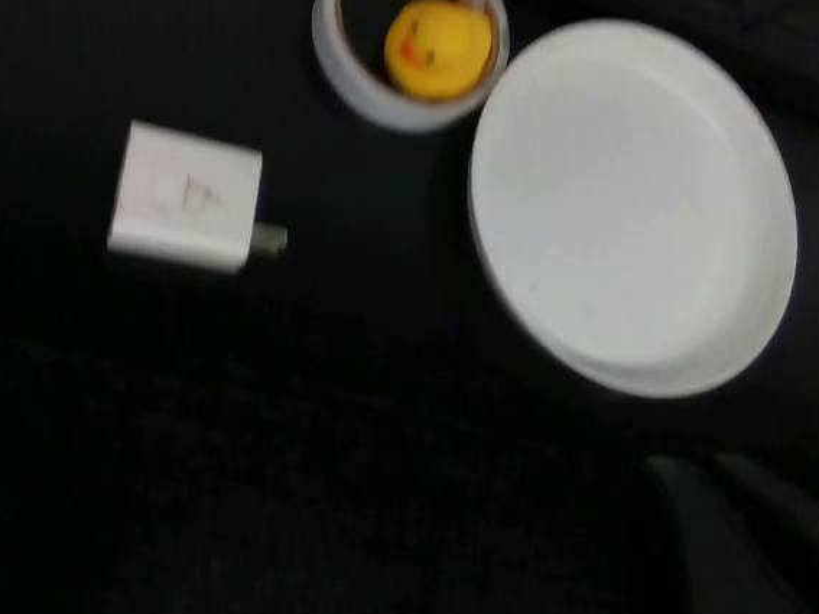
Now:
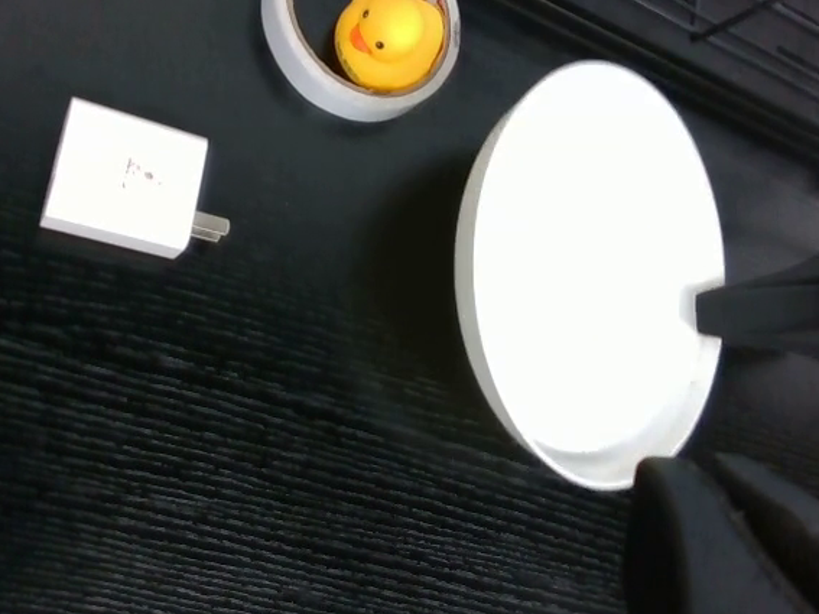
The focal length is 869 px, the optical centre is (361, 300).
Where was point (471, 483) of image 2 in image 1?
[539, 479]
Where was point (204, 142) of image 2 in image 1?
[259, 155]
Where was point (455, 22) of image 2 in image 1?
[504, 27]
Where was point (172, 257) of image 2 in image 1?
[233, 270]
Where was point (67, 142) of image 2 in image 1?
[129, 164]
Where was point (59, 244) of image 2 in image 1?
[127, 265]
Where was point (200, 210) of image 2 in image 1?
[258, 221]
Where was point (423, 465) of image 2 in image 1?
[489, 463]
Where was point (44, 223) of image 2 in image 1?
[110, 245]
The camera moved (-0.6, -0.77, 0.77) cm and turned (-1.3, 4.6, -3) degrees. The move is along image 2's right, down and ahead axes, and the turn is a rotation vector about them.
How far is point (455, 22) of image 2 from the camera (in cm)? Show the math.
In image 1: (504, 27)
Lens distortion: small
Corrected for the turn = (504, 27) rotated by (1.3, -4.6, 3) degrees = (448, 14)
Parallax in y = 14 - 22 = -8 px, too small to triangulate
Depth by eye ~ 42.9 cm
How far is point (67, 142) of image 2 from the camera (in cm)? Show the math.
In image 1: (129, 164)
Lens distortion: small
Corrected for the turn = (129, 164) rotated by (1.3, -4.6, 3) degrees = (60, 126)
Parallax in y = 126 - 142 = -16 px
Pixels from centre = 126 - 300 = -174 px
Depth = (focal length * move down - pixels from centre * move ahead) / parallax = (869 * (-0.77) - (-174) * 0.77) / (-16) = (-669.13 - (-133.98)) / (-16) = -535.15 / (-16) = 33.4 cm
